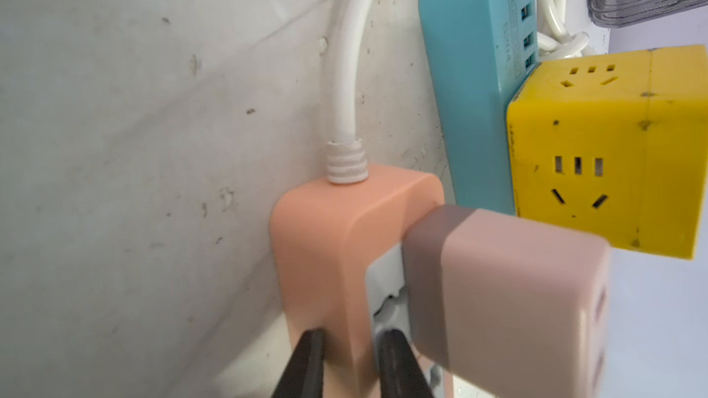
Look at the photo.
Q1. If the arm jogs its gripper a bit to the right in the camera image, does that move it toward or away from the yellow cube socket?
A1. toward

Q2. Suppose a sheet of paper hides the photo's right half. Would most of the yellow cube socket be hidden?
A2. yes

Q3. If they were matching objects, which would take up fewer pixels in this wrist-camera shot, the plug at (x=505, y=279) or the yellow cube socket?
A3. the yellow cube socket

